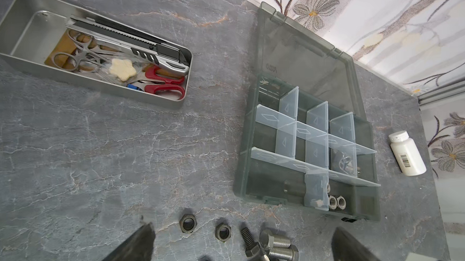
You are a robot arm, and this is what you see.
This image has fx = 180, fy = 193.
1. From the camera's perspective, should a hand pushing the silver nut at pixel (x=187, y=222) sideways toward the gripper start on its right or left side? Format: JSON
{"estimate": "left"}
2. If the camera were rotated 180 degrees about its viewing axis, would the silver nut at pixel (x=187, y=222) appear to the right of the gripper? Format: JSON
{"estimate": "yes"}
